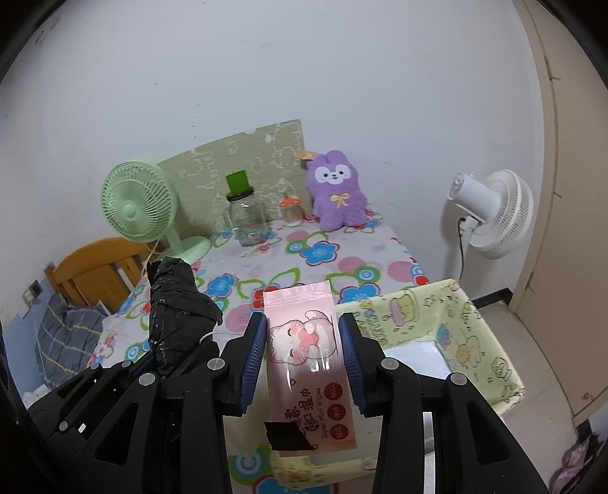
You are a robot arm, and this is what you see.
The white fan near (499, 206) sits 47.0 centimetres from the camera.
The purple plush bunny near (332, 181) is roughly 11.8 centimetres across.
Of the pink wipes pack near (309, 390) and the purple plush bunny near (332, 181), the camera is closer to the pink wipes pack.
